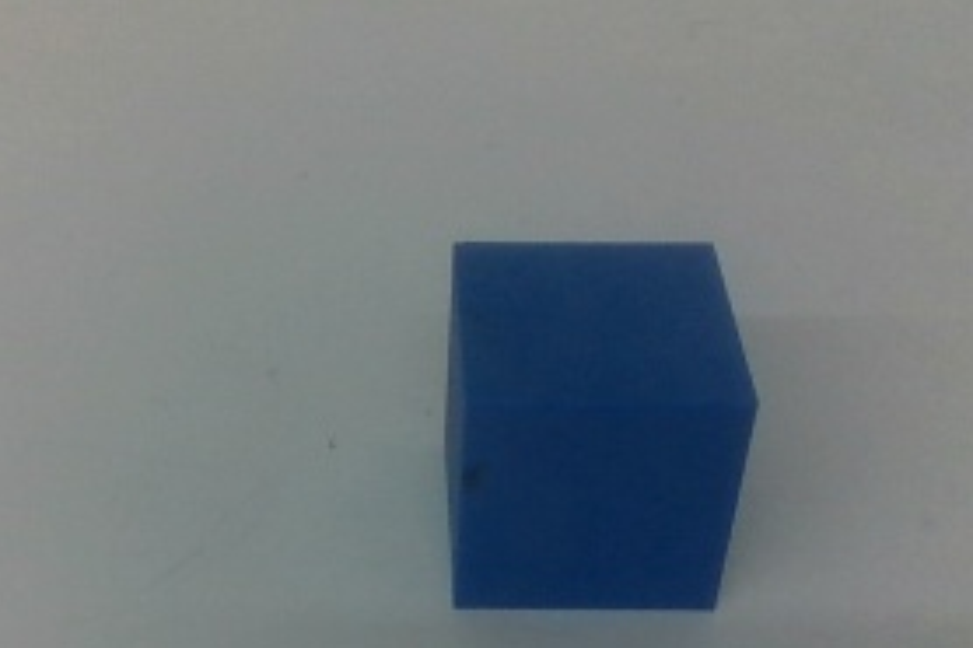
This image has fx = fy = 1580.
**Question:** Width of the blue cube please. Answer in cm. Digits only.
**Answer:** 4.9

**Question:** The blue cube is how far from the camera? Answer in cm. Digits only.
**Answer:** 25.7

